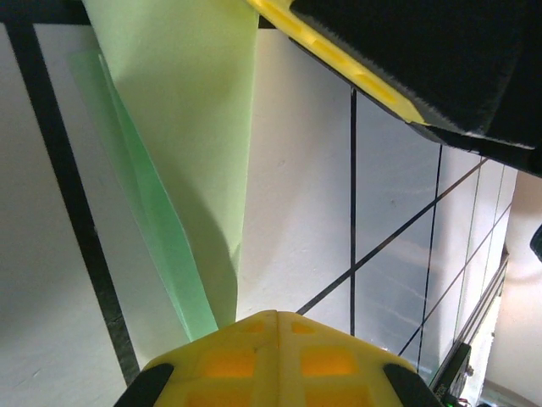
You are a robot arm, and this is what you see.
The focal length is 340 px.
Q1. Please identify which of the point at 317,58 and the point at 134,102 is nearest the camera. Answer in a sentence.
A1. In the comparison between the point at 317,58 and the point at 134,102, the closer to the camera is the point at 134,102.

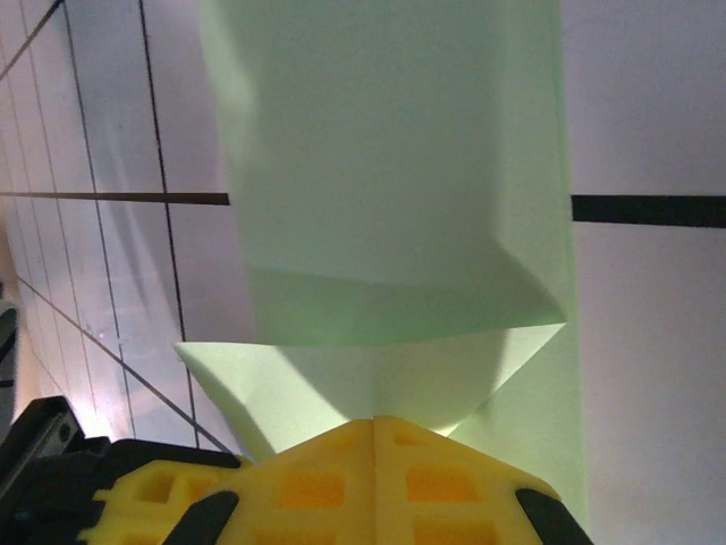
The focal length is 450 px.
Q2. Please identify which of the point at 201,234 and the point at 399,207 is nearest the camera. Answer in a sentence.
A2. In the comparison between the point at 201,234 and the point at 399,207, the closer to the camera is the point at 399,207.

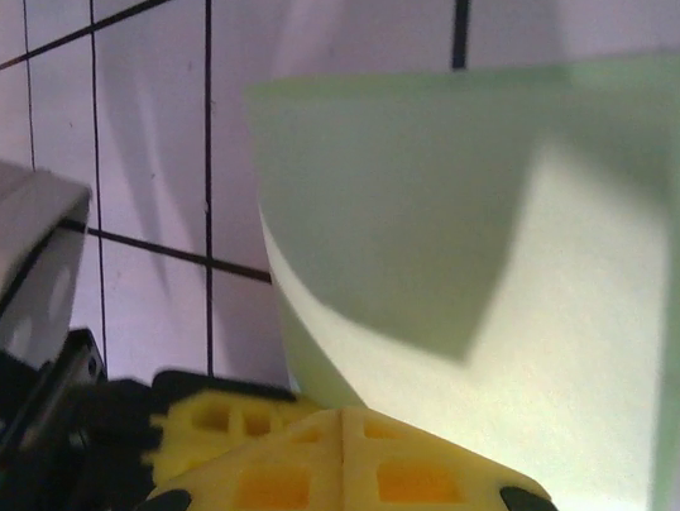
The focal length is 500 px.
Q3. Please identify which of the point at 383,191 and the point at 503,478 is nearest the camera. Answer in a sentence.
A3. In the comparison between the point at 383,191 and the point at 503,478, the closer to the camera is the point at 503,478.

